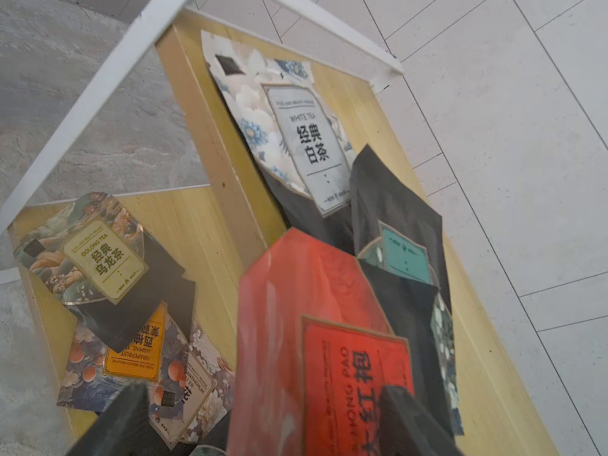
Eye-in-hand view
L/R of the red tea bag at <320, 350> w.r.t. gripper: right
